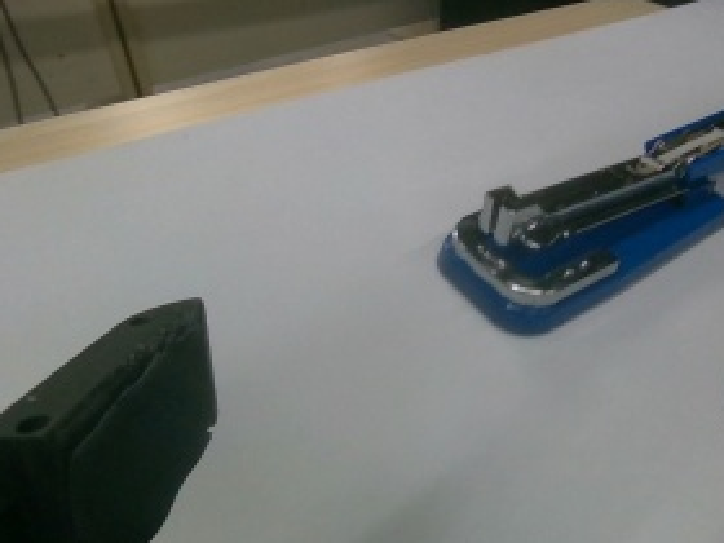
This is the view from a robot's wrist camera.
Question: Is pixel (122,316) nearer the camera than pixel (345,495) is?
Answer: No.

Question: For this image, determine the depth of the stapler at pixel (629,208). Use m.
Answer: Approx. 0.213 metres.

Question: distance from camera to pixel (492,122)? Use m.
Answer: Approx. 0.318 metres.

Question: I want the one farther from the camera, pixel (32,396) or pixel (135,293).
Answer: Pixel (135,293).

Question: What is the true 3D distance from pixel (122,316) to the stapler at pixel (629,208)? Use m.
Answer: Approx. 0.196 metres.

Question: Pixel (117,500) — depth? Use m.
Answer: Approx. 0.070 metres.

